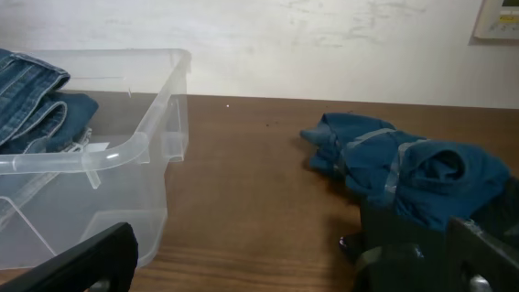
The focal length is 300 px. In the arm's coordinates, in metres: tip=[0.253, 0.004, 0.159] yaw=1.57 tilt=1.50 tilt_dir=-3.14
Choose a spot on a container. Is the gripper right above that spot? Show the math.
Container: at (95, 187)
Spot straight below the gripper: below the image
Offset right in the image ≈ -0.132 m
Offset up in the image ≈ 0.101 m
Image right, in the arm's axes = (cos(yaw), sin(yaw)) = (cos(1.57), sin(1.57)) = (0.001, 1.000)
Image up, in the arm's axes = (-sin(yaw), cos(yaw)) = (-1.000, 0.001)
Move = offset right × image right + offset up × image up = -0.132 × (0.001, 1.000) + 0.101 × (-1.000, 0.001) = (-0.101, -0.132) m
New position = tip + move = (0.253, 0.004) + (-0.101, -0.132) = (0.152, -0.128) m
Distance to move = √((-0.101)² + (-0.132)²) = 0.166 m
Lined up (within 0.02 m)? 0.166 ≥ 0.02, so no
